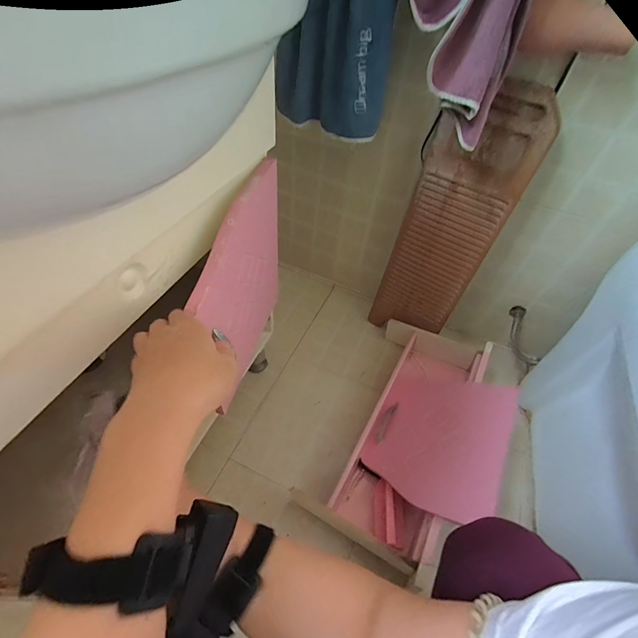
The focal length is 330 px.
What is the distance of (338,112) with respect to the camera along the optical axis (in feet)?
1.87

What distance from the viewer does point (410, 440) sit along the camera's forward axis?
0.69 metres

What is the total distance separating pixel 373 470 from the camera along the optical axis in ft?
2.18

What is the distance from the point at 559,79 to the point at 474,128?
170mm

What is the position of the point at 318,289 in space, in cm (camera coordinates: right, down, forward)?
(-0.1, -8.8, 99.8)

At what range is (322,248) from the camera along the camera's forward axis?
0.96 m

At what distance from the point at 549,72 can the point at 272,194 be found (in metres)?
0.49

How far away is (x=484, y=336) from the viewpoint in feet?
3.17

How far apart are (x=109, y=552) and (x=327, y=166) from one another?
0.78 metres

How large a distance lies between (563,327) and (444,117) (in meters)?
0.56

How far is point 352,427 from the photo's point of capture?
762 mm

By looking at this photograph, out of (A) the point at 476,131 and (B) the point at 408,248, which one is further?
(B) the point at 408,248

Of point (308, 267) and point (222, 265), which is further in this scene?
point (308, 267)

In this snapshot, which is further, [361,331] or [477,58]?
[361,331]

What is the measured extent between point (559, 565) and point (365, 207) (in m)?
0.71

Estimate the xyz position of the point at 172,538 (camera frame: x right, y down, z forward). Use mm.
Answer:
(-88, 132, 201)

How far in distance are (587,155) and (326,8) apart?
49.2 cm

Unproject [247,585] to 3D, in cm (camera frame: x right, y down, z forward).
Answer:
(-6.1, 22.6, 28.3)

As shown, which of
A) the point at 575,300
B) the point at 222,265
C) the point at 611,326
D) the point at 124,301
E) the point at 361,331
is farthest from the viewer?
the point at 361,331

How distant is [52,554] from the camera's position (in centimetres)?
17.8

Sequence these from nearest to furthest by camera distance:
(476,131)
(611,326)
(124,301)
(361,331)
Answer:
(124,301) < (476,131) < (611,326) < (361,331)

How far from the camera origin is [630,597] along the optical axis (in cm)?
19.0

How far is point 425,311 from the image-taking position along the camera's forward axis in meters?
0.82
